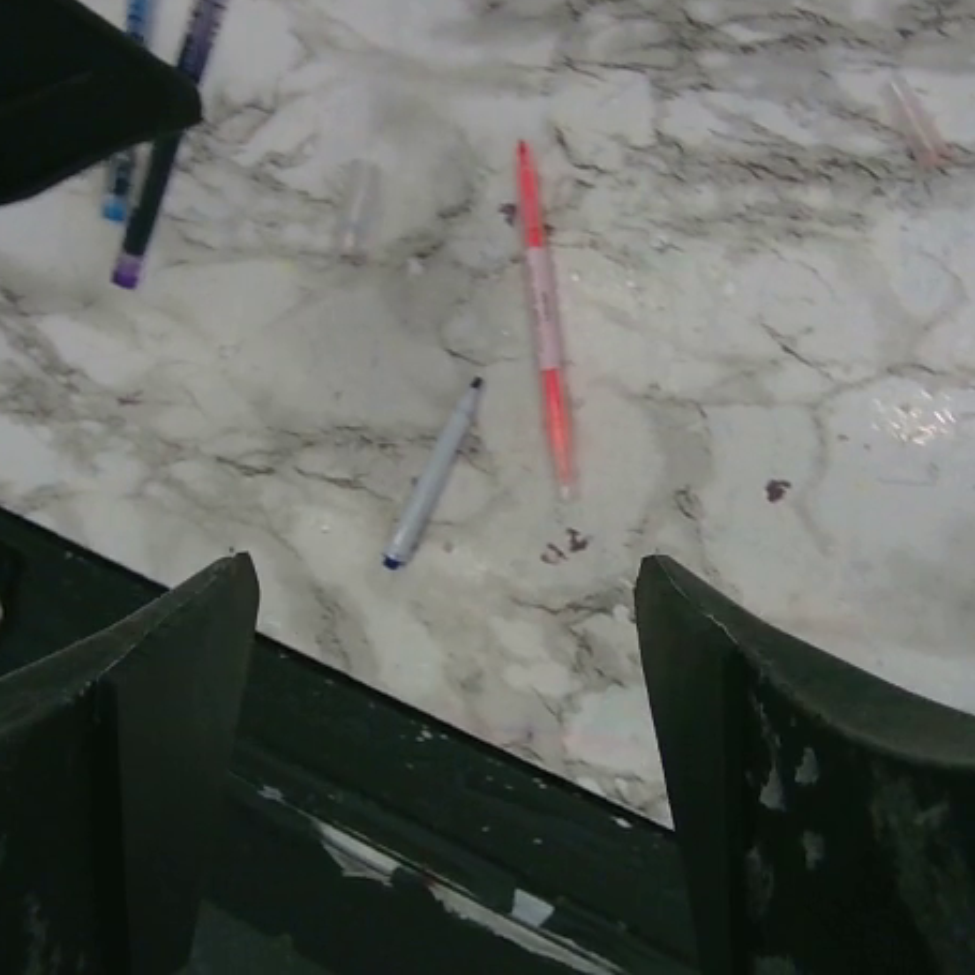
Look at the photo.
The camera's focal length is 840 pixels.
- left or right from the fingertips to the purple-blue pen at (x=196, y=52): left
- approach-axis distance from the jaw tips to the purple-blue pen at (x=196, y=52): 0.19 m
